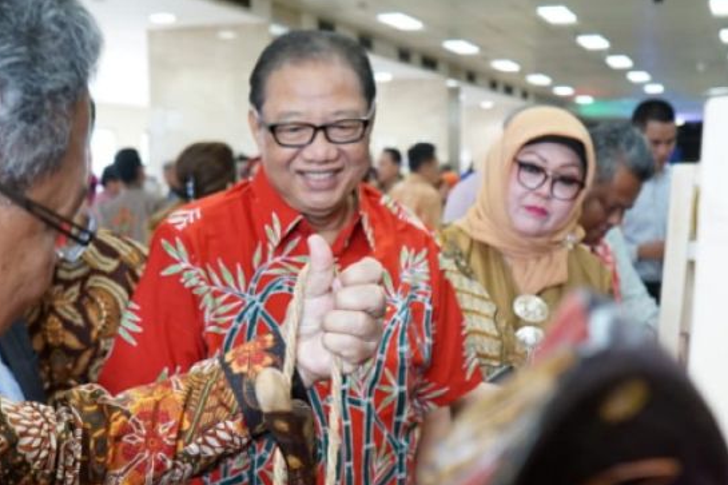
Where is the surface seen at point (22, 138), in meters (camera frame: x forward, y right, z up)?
(0.98, -0.30, 0.09)

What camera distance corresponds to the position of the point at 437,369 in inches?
90.9

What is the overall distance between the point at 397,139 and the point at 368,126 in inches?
849

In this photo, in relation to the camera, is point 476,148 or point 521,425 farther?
point 476,148

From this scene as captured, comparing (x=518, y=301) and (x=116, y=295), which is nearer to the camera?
(x=116, y=295)

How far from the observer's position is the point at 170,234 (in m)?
2.21

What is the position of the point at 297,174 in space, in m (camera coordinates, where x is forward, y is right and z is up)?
(2.29, -0.14, 0.14)

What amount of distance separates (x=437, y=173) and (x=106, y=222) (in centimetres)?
414

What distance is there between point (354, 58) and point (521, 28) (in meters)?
15.9

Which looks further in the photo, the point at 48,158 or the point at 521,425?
the point at 48,158

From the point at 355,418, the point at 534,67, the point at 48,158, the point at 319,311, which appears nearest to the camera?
the point at 48,158

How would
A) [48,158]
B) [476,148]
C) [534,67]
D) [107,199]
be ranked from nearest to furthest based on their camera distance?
[48,158]
[107,199]
[534,67]
[476,148]

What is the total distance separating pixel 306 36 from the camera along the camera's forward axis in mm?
2478

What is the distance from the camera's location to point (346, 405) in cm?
214

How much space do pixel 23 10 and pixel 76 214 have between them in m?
0.21

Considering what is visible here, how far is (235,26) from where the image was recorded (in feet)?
49.4

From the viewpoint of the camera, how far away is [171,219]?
2273mm

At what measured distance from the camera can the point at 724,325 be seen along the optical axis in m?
0.86

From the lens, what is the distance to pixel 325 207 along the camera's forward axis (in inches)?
90.4

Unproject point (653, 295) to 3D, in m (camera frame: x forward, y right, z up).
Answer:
(5.10, 1.34, -0.25)

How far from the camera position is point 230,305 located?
2161 millimetres

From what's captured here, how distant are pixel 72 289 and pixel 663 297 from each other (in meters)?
1.42

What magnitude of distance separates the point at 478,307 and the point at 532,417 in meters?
2.41
